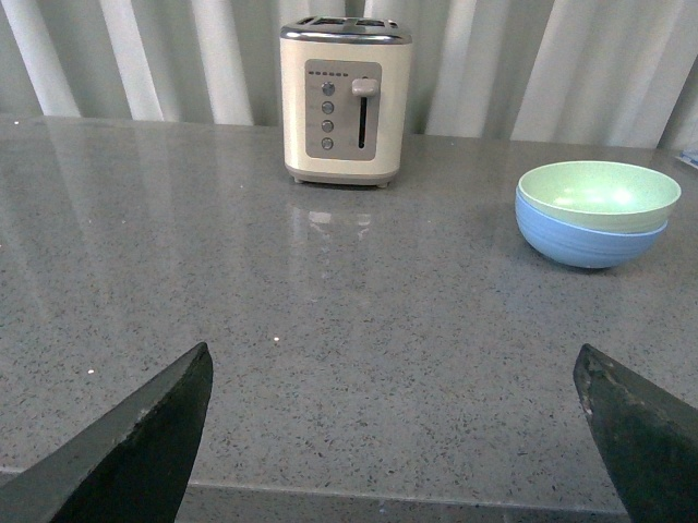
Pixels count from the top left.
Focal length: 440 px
Ignoring sideways offset, the blue bowl seen at 573,245 is ahead of the fingertips along the tool axis by 10.2 in.
The blue bowl seen at 573,245 lies to the gripper's right.
With the gripper as reference, the green bowl seen at 609,196 sits to the right.
Depth-wise, along the approach, the green bowl seen at 609,196 lies in front of the fingers by 13.7 in.
